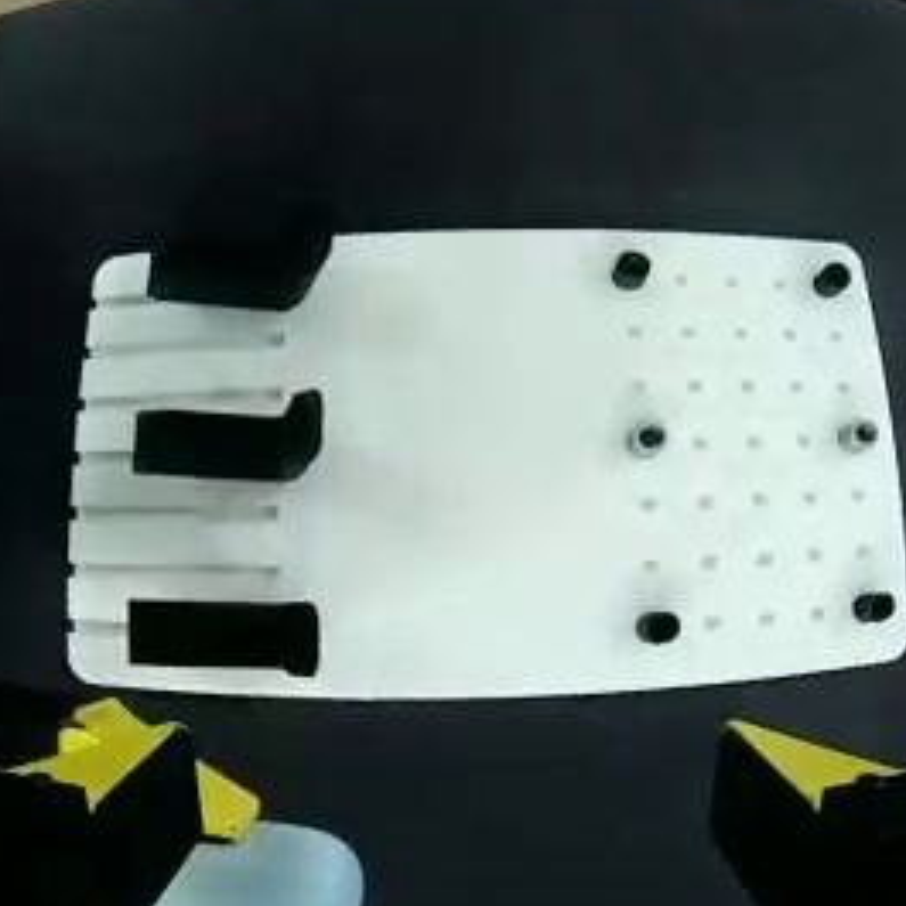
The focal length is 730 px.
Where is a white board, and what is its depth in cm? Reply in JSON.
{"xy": [480, 538], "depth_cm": 22.7}
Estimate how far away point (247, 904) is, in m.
0.106
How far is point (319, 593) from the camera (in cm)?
22.4
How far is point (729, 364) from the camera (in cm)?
23.7
